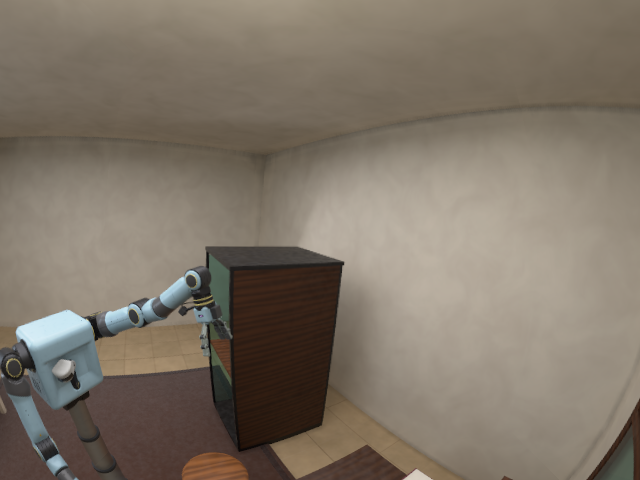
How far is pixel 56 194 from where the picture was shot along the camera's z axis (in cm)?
268.0

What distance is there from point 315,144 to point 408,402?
10.280ft

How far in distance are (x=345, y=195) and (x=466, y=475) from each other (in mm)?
3053

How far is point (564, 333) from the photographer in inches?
45.81

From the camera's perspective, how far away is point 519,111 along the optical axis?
1.400 metres

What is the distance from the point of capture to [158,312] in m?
0.770

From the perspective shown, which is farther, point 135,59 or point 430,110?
point 430,110

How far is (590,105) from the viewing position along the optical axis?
0.957 m

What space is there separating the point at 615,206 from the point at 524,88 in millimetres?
894

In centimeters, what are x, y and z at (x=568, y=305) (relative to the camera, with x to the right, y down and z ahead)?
(153.1, 40.3, 116.6)

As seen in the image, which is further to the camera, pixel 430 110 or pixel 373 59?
pixel 430 110

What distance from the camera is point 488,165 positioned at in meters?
1.647

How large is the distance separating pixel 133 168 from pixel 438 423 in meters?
4.911

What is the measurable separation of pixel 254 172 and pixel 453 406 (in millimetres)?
4375

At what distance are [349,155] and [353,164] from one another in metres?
0.132

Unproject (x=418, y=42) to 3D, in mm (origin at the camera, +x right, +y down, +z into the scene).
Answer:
(478, -959, 1033)

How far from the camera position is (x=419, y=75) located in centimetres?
136.8

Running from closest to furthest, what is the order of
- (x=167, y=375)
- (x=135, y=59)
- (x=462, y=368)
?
(x=135, y=59) → (x=462, y=368) → (x=167, y=375)

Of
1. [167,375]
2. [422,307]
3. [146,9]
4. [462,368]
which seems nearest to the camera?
[146,9]

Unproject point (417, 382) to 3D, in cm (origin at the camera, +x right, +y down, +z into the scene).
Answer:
(85.7, 125.3, 208.7)

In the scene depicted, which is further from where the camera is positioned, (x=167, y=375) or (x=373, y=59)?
(x=167, y=375)

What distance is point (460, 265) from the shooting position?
184.9 cm

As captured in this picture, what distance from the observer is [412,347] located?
2168mm
